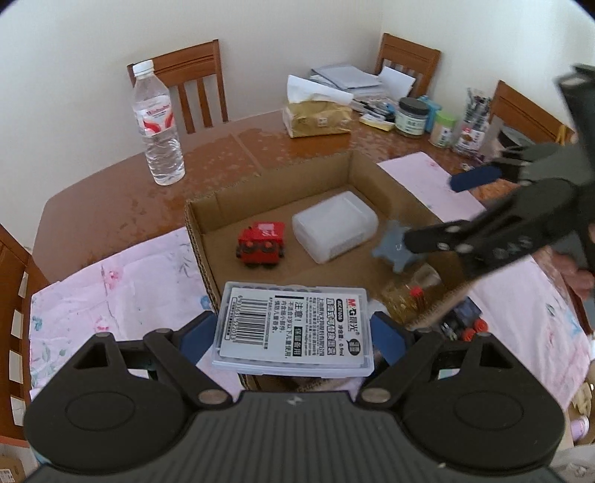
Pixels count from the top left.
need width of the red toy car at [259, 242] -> The red toy car at [259, 242]: about 0.051 meters.
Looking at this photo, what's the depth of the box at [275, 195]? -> It's roughly 0.369 meters from the lens.
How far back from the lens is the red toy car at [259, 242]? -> Somewhere near 0.307 meters.
